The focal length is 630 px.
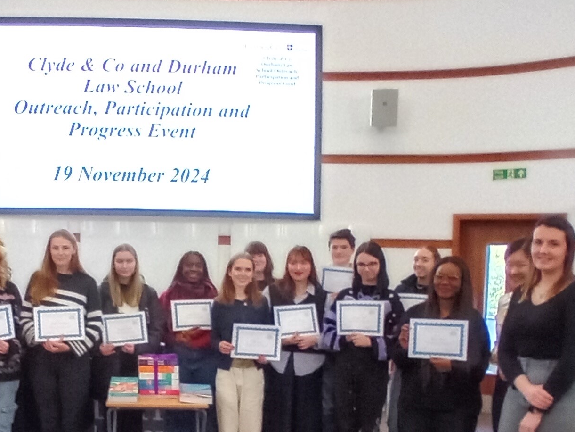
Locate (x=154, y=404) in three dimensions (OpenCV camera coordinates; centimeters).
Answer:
(-70, 100, 318)

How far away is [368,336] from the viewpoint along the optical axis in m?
3.55

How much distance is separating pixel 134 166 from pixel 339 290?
2.64 metres

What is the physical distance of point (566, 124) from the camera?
6.38m

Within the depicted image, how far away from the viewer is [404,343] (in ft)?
11.1

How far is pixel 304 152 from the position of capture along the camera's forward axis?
6327 mm

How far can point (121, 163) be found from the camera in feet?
19.2

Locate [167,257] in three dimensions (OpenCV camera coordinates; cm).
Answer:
(-111, 39, 573)

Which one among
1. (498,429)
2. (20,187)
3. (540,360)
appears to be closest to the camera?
(540,360)

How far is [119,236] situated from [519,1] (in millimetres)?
4252

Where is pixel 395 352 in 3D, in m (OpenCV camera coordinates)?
(0.56, 0.73, 3.43)

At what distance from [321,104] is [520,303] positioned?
3.89 m

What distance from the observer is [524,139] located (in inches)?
256

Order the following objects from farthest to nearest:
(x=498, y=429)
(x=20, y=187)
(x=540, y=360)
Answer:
(x=20, y=187)
(x=498, y=429)
(x=540, y=360)

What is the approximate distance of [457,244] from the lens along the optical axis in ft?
21.4

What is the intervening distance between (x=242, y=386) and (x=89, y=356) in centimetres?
92

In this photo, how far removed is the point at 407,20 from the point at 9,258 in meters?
4.41

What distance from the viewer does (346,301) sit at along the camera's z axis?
11.8 ft

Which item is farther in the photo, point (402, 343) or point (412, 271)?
point (412, 271)

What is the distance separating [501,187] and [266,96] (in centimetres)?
237

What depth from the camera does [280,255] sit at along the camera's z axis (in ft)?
19.3

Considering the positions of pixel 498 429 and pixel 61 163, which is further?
pixel 61 163

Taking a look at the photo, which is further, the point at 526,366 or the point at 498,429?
the point at 498,429
